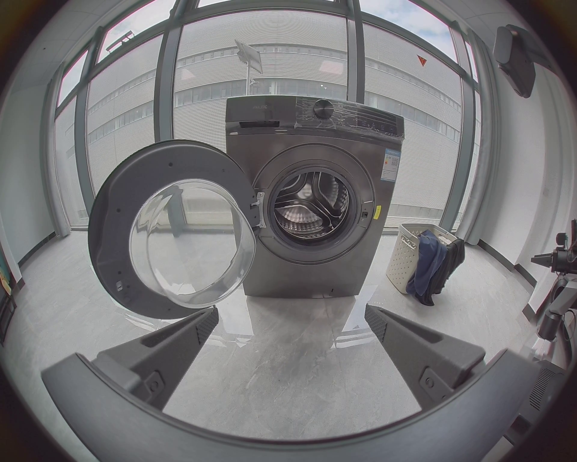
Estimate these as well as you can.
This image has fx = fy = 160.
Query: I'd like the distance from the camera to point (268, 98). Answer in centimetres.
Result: 37.2 centimetres
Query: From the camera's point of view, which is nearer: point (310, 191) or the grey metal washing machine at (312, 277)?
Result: The grey metal washing machine at (312, 277)
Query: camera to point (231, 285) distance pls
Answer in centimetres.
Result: 39.1 centimetres
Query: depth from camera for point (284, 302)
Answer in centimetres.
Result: 74.3 centimetres
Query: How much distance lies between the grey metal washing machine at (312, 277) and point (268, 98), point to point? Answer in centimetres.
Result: 69.3 centimetres
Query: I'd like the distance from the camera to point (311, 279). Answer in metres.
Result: 0.688 metres
